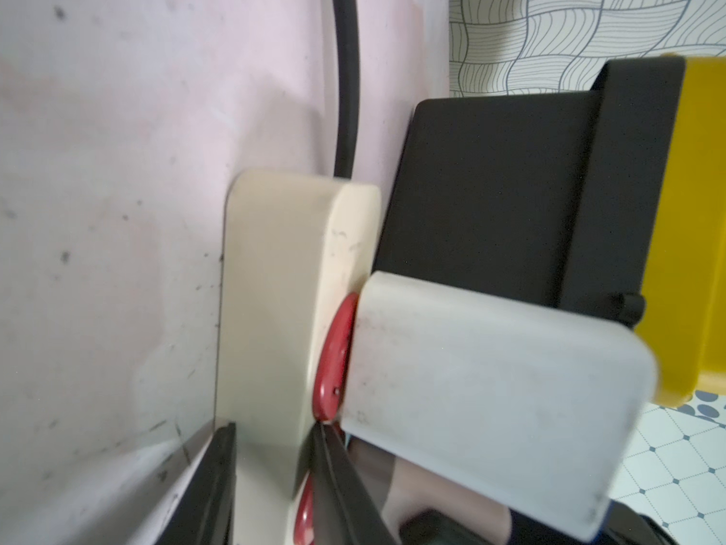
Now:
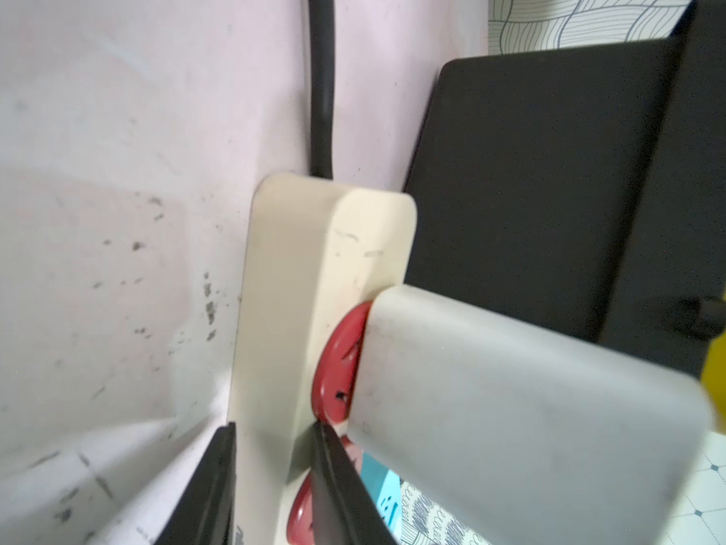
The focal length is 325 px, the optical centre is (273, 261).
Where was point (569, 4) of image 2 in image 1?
[513, 51]
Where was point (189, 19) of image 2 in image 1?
[261, 89]
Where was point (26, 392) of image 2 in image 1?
[151, 367]
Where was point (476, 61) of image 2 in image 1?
[442, 102]
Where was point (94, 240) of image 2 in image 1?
[197, 252]
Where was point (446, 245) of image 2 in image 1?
[426, 256]
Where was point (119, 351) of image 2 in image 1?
[202, 340]
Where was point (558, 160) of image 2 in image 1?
[513, 184]
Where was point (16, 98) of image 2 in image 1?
[169, 153]
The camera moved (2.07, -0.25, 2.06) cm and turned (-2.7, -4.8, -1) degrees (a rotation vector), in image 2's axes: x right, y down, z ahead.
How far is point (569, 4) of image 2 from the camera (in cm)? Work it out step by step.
In image 1: (513, 51)
Lens distortion: small, but non-square pixels can throw off triangulation
Depth by eye ≈ 30.5 cm
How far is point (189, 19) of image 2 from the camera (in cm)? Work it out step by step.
In image 1: (261, 89)
Lens distortion: small, but non-square pixels can throw off triangulation
Depth by eye ≈ 6.2 cm
